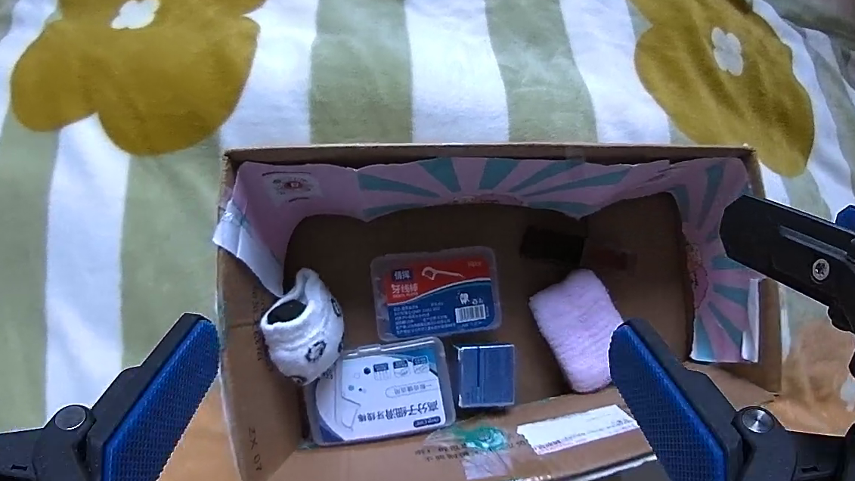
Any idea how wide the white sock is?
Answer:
4.5 cm
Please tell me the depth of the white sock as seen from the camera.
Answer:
22.8 cm
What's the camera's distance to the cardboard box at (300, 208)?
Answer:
27.5 cm
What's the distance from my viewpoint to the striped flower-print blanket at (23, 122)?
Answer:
28.0 cm
